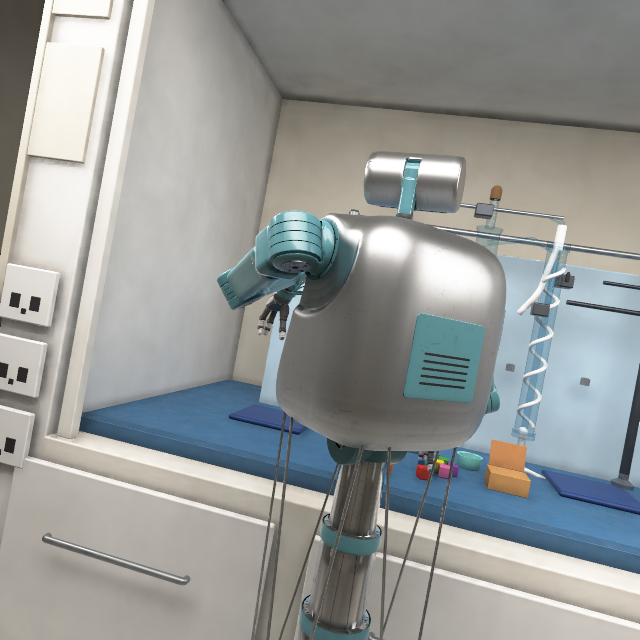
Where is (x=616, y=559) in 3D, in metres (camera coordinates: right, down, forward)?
(0.788, 0.636, 1.361)

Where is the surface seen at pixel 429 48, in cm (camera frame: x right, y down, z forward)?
(47.8, -118.5, 223.4)

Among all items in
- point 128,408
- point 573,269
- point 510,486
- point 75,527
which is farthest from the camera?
point 573,269

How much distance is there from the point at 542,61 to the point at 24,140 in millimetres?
2029

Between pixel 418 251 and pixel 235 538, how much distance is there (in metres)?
0.993

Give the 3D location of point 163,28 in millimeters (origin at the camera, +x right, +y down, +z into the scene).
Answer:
(-549, -1023, 1797)

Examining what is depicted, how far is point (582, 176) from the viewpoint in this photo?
2668 millimetres

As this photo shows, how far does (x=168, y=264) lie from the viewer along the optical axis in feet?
6.952

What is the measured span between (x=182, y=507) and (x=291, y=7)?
196.0 centimetres

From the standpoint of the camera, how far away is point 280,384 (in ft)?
3.333

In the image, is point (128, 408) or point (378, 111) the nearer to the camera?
point (128, 408)

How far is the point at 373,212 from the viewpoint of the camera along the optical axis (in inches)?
113.60

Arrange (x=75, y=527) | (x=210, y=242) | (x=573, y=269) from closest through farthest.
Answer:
(x=75, y=527)
(x=573, y=269)
(x=210, y=242)

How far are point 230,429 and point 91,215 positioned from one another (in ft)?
2.847

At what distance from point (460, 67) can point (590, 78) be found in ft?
1.833

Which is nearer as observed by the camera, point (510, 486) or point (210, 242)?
point (510, 486)

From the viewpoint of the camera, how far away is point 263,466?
1.565 metres

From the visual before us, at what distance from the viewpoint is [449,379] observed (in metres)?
0.925

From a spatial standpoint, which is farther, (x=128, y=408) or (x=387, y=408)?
(x=128, y=408)

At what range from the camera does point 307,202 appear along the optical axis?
296.5 centimetres

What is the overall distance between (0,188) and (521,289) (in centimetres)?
322.9

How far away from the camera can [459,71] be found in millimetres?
2380

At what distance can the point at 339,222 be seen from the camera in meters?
0.938
